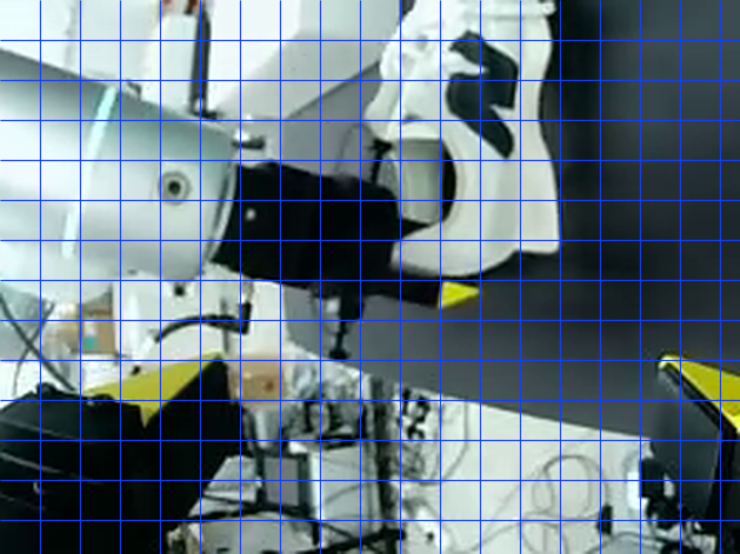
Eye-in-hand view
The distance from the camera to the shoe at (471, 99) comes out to 0.400 m.
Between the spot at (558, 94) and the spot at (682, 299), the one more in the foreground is the spot at (682, 299).
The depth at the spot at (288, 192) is 0.333 m.
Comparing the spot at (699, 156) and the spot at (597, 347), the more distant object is the spot at (597, 347).
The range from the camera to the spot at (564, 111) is 0.471 m.
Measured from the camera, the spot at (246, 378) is 2.976 m away.
